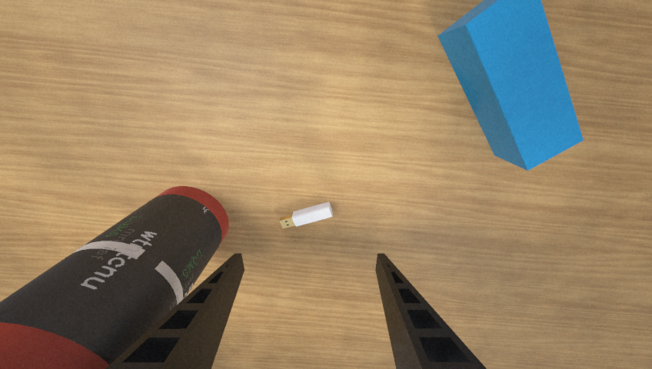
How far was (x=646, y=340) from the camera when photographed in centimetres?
26.3

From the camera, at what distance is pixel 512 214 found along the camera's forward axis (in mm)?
195

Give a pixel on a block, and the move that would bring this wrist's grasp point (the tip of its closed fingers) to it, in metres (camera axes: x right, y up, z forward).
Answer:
(513, 80), offset (0.111, 0.107, -0.028)

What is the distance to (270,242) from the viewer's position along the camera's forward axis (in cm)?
21.2

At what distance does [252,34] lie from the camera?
0.144 meters

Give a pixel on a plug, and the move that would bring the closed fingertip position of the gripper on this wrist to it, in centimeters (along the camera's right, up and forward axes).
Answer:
(307, 215), offset (-0.5, 2.6, 3.5)

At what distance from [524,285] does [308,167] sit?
9.72 inches

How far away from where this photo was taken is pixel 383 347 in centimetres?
27.5

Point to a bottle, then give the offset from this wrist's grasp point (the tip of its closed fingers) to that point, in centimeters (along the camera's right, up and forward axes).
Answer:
(113, 285), offset (-8.8, 0.4, -4.4)

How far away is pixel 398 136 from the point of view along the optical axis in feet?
0.555

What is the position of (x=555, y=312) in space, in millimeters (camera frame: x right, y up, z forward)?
(246, -137, 245)

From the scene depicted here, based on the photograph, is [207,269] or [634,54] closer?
[634,54]

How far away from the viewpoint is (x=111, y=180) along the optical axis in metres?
0.187

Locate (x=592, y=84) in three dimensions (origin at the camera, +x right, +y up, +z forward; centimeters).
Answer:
(17.8, 6.7, 15.3)

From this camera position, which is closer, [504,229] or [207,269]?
[504,229]

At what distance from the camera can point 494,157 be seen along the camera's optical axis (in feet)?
0.573

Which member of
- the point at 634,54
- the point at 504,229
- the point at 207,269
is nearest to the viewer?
the point at 634,54

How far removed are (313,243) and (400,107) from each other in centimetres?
13.6

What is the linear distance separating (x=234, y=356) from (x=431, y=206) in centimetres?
29.8

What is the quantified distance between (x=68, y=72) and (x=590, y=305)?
50.1cm
